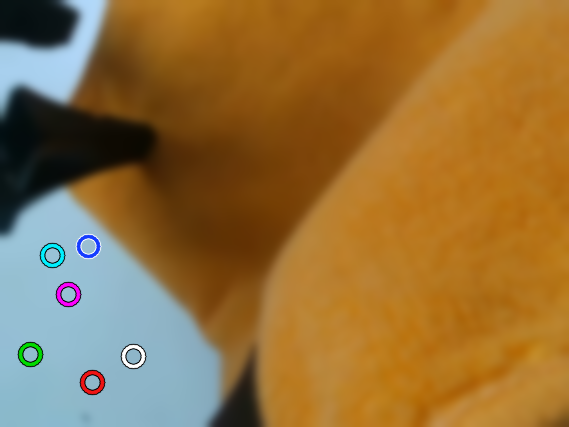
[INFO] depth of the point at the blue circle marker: 12 inches
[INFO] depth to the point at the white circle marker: 11 inches
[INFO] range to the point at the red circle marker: 12 inches
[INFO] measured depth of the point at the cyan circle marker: 13 inches
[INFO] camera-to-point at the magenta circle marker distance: 12 inches
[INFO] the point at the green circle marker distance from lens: 13 inches
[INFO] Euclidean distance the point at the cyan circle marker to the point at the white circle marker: 4 inches
